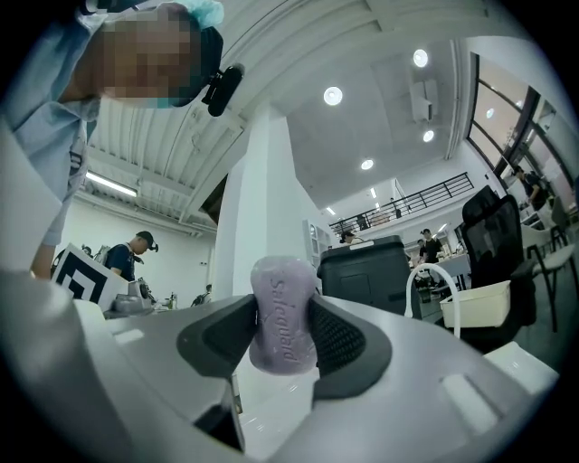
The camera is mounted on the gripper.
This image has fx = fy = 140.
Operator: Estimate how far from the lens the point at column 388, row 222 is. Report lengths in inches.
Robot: Approximately 176.0in
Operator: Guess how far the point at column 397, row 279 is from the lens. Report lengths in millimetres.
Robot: Approximately 568mm
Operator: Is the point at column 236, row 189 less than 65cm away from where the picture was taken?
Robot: No
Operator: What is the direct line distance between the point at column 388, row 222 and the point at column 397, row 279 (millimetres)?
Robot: Approximately 5059mm
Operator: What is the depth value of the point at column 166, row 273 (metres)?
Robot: Approximately 2.631m
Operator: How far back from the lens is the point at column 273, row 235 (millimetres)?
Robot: Approximately 473mm
